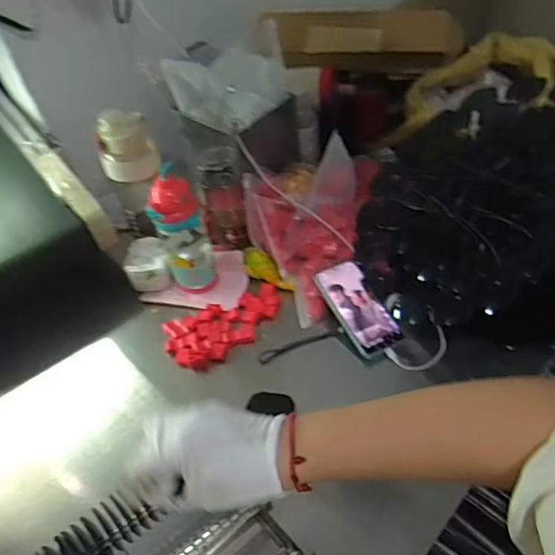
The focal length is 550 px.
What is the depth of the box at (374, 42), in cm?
102.9
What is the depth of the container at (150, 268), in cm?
93.2
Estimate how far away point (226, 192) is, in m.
0.87
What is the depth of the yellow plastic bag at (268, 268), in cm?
91.9
